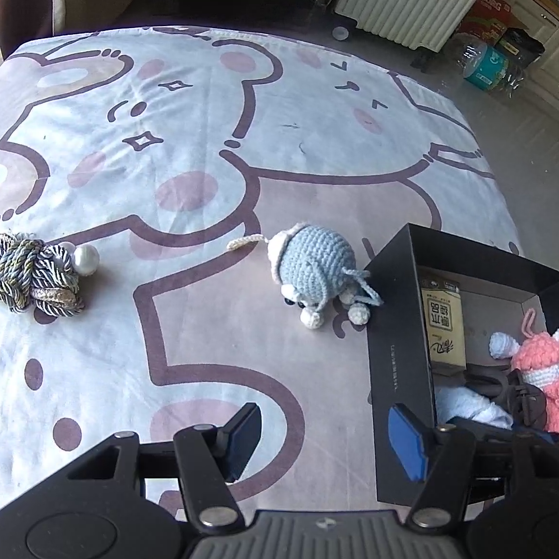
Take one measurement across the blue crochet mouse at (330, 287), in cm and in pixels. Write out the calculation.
Physical size ≈ 8.7 cm
Edge pixels: (277, 233), (366, 323)
Apparent size = √((366 − 277)² + (323 − 233)²) = 127 px
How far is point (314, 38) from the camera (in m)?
0.736
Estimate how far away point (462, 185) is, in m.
0.380
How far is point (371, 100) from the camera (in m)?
0.387
